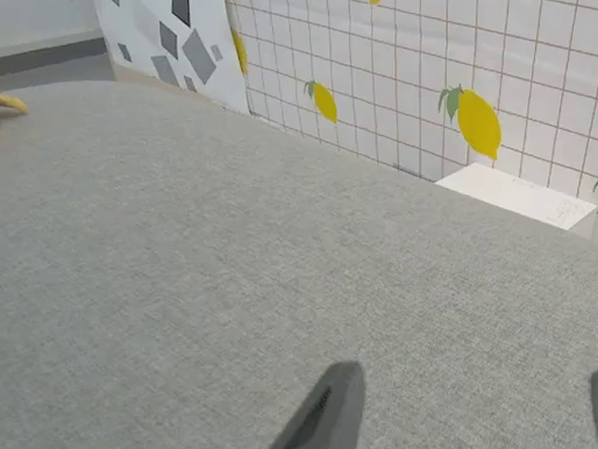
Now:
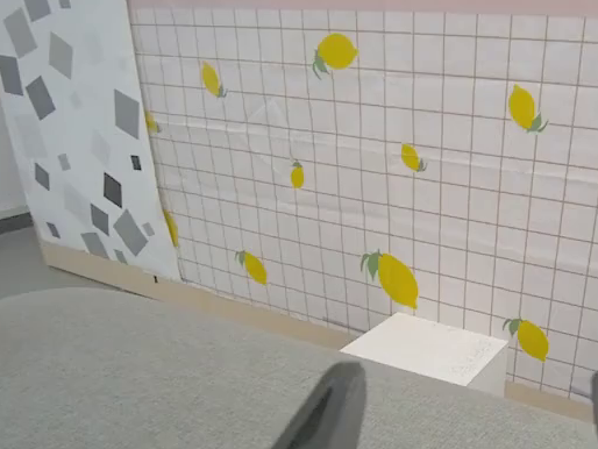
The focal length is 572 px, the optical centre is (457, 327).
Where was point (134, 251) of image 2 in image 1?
[203, 79]
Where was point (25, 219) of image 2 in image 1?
[100, 42]
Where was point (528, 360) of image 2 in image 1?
out of view
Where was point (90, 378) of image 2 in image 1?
[96, 162]
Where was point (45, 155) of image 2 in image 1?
out of view
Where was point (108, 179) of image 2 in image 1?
out of view
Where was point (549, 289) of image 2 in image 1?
out of view
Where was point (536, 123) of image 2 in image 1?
out of view
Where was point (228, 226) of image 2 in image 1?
[298, 50]
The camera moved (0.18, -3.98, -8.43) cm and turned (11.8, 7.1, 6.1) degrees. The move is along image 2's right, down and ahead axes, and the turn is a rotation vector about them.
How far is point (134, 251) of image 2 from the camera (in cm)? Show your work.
Match in image 1: (203, 79)
Lens distortion: small
Corrected for the turn = (203, 79) rotated by (-11.8, -7.1, -6.1) degrees = (112, 229)
Parallax in x = 112 - 134 = -22 px
Pixels from centre = 112 - 457 = -345 px
Depth = (focal length × move right - pixels from centre × move ahead) / parallax = (572 × 0.18 - (-345) × (-8.43)) / (-22) = (102.96 - 2908.35) / (-22) = -2805.39 / (-22) = 127.5 cm
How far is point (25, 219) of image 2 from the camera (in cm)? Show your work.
Match in image 1: (100, 42)
Lens distortion: too large to triangulate
Estimated depth ≈ 173.4 cm
